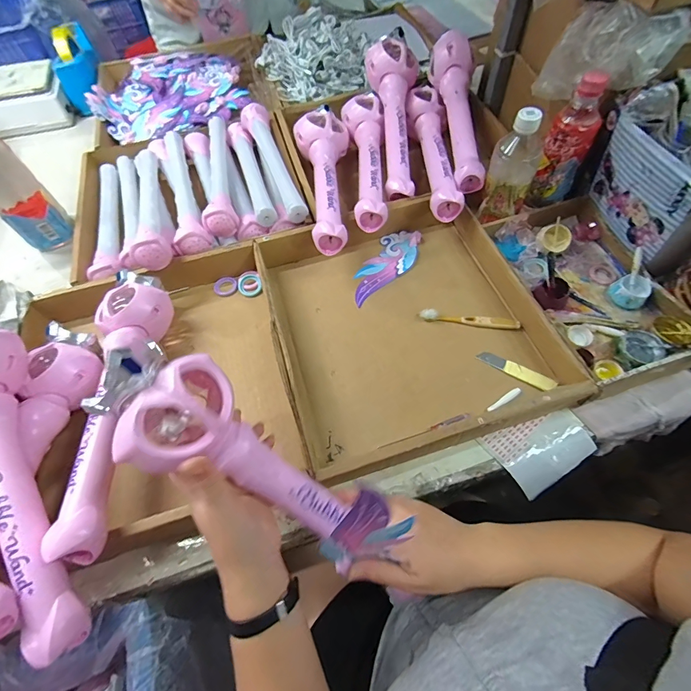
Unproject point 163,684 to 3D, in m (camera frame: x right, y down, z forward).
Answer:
(-0.169, 0.315, 0.339)

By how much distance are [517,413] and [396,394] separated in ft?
0.486

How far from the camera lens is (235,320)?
0.563 metres

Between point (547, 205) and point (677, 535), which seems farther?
point (547, 205)

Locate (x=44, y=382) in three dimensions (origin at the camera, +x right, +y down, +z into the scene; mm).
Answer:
(-364, 45, 441)

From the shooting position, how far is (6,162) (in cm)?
54.8

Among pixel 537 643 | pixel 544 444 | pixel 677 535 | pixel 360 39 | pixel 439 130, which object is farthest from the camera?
pixel 360 39

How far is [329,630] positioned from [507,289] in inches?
19.84

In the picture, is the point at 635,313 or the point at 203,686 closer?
the point at 203,686

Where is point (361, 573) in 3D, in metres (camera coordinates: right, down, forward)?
(0.014, 0.198, 0.317)

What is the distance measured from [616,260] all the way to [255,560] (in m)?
0.638

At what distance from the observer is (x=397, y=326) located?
0.536 metres

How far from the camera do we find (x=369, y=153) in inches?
24.46

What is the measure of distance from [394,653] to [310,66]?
1.010 meters

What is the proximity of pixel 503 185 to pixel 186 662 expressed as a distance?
70.2cm

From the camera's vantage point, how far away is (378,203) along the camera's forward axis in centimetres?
54.2

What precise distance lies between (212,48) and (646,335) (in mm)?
1086

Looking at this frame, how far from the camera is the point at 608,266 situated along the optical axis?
1.858ft

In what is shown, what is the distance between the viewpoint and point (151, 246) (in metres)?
0.514

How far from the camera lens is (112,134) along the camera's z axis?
0.773 metres

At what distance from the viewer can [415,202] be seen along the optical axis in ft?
1.918

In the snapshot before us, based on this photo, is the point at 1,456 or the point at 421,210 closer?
the point at 1,456

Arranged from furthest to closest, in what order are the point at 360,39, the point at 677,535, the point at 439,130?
the point at 360,39
the point at 439,130
the point at 677,535
